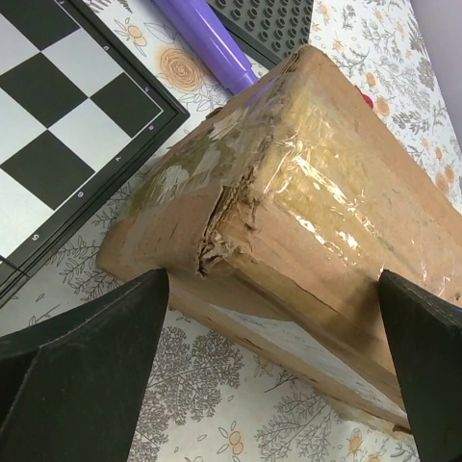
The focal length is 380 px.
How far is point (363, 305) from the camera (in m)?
0.136
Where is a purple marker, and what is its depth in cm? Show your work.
Pixel: (192, 18)
Edges: (193, 50), (223, 26)
Size in the image = √((223 − 193)² + (50 − 26)²) = 38 px
Physical size ≈ 3.2 cm
Depth = focal length × physical size / size in the image = 380 × 3.2 / 38 = 32.0 cm
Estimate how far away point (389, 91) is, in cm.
52.9
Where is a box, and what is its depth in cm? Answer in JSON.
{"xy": [274, 216], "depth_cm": 11.4}
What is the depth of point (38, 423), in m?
0.070
